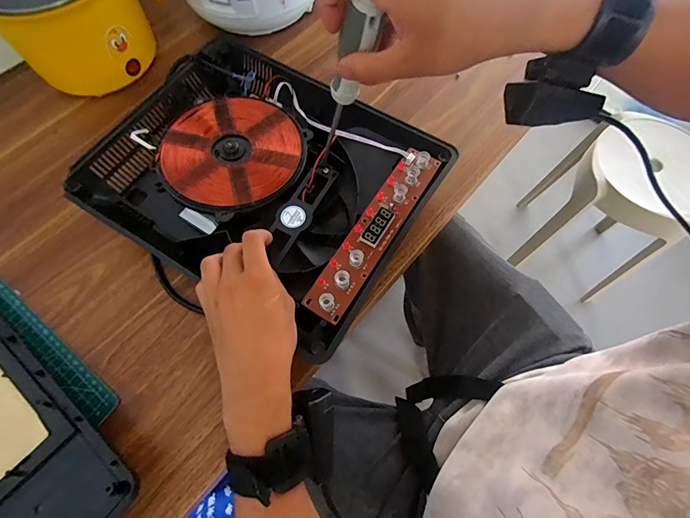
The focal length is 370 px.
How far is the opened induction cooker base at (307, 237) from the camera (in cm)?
41.4
